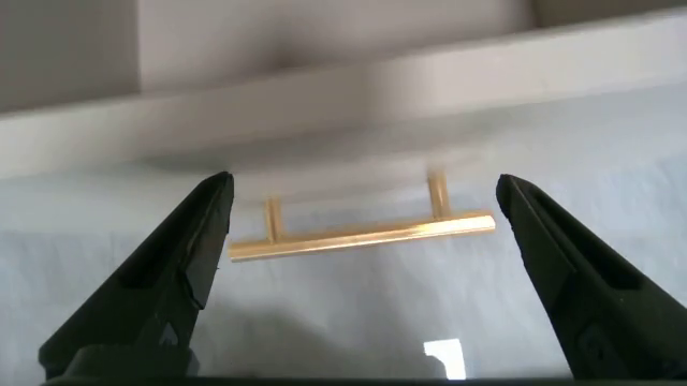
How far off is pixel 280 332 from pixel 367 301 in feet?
0.255

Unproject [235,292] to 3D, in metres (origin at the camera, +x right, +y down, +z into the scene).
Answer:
(-0.091, 0.087, 0.297)

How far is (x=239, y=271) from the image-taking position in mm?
299

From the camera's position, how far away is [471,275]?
0.285 meters

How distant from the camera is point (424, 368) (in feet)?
0.921

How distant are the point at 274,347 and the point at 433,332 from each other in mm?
132

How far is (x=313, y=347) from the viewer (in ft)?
0.948

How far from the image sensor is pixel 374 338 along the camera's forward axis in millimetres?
286

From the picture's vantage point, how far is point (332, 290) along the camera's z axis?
0.290 metres

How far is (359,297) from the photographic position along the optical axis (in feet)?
0.946

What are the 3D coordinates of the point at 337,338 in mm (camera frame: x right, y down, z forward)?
(-4, 122, 288)

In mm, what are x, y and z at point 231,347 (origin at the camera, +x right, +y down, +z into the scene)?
(-94, 133, 294)

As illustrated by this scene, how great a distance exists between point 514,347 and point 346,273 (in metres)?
0.150

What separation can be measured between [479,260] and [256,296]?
18.9 centimetres

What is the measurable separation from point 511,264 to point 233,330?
0.781 ft

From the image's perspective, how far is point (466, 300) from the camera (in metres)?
0.284

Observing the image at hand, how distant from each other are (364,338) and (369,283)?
0.148 ft

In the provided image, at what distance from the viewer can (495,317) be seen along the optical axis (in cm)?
28.4
